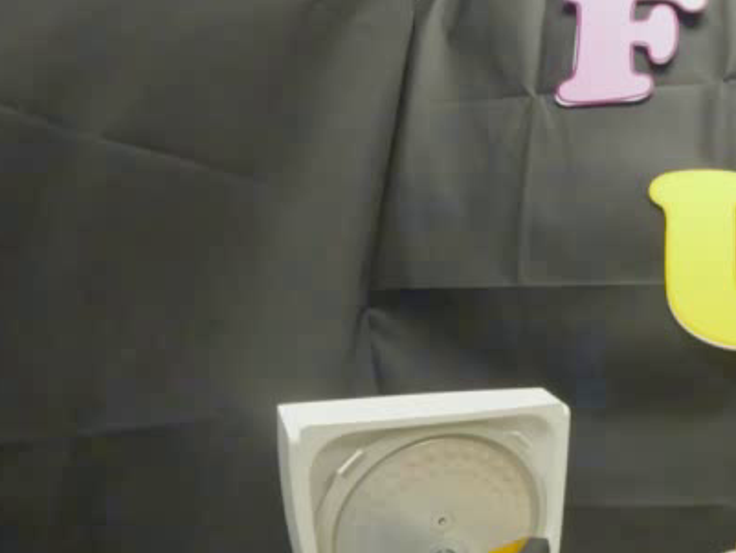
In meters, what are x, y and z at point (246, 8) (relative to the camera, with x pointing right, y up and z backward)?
(-0.274, 0.503, -0.936)

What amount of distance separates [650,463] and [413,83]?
0.996 meters

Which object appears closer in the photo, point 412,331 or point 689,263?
point 689,263

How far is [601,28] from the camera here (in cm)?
104.1

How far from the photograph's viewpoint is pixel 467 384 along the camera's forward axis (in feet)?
3.246

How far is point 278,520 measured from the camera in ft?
2.945

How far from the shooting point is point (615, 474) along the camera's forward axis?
2.715 ft

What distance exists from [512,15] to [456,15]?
14.9cm

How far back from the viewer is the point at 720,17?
0.894 m

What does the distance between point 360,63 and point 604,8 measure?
0.527m

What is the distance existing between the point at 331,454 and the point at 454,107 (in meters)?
0.940

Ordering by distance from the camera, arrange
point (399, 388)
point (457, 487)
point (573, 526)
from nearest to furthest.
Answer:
1. point (457, 487)
2. point (573, 526)
3. point (399, 388)

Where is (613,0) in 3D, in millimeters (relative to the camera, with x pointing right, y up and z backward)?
(450, 674, -1044)

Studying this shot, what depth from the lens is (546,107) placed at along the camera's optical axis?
1.047 m

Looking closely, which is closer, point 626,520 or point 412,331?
point 626,520

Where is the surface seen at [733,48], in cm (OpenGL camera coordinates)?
(62.8, 50.5, -86.2)

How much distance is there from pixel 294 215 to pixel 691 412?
75.7 centimetres

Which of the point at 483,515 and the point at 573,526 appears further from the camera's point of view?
the point at 573,526

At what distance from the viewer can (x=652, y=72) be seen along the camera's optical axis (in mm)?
943

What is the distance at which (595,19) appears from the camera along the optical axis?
1055 millimetres

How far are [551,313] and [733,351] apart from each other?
1.011 feet

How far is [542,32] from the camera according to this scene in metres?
1.110

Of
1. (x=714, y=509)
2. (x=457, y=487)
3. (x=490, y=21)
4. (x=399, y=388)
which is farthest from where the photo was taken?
(x=490, y=21)
